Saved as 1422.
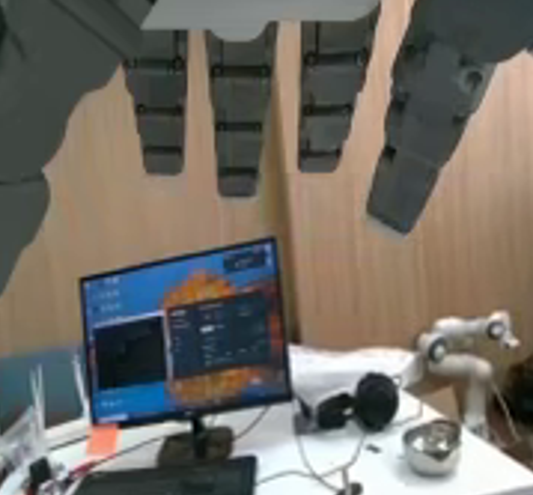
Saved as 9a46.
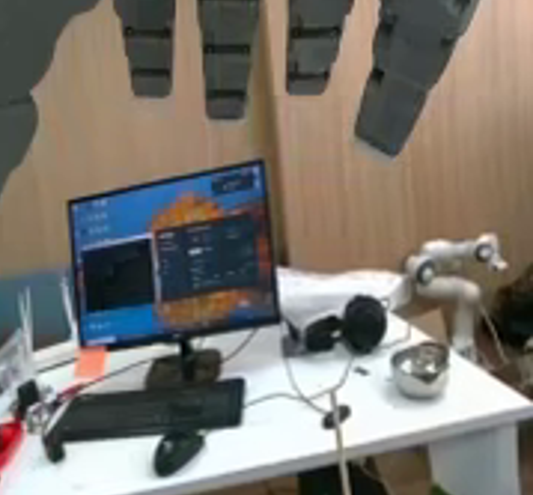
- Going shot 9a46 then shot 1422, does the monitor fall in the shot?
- Yes
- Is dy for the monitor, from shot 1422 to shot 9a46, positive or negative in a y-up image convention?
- Positive
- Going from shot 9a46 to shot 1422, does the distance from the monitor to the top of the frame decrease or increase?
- Increase
